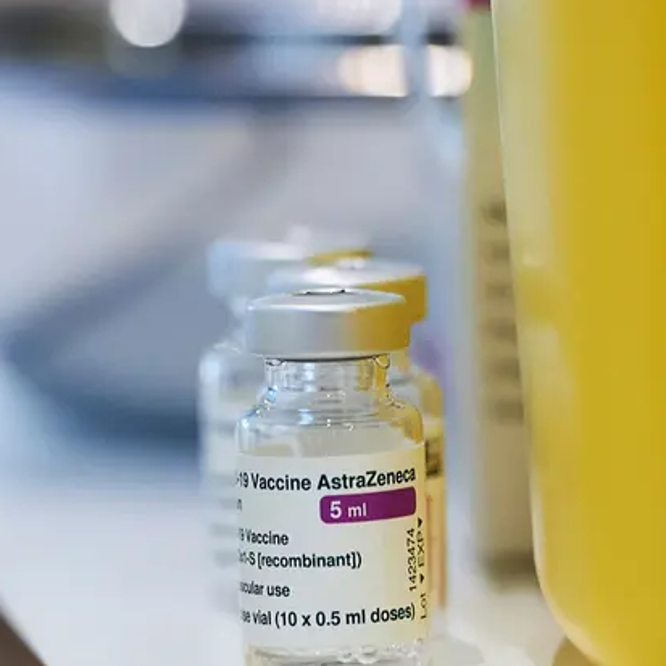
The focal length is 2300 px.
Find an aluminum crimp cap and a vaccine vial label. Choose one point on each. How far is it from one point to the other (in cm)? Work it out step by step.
Aluminum crimp cap: at (326, 324), depth ≈ 27.1 cm
Vaccine vial label: at (333, 550), depth ≈ 27.2 cm
Difference across the image ≈ 2.7 cm
Depth difference = 27.2 - 27.1 = 0.1 cm
Straight-line distance = sqrt(difference across the image^2 + depth difference^2) = sqrt(2.7^2 + 0.1^2) = 2.7 cm
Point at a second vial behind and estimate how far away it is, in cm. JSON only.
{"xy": [400, 376], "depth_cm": 30.5}
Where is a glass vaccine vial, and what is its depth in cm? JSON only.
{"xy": [333, 495], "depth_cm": 27.1}
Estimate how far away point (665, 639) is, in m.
0.258
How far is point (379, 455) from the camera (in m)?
0.274
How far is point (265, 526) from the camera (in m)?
0.274
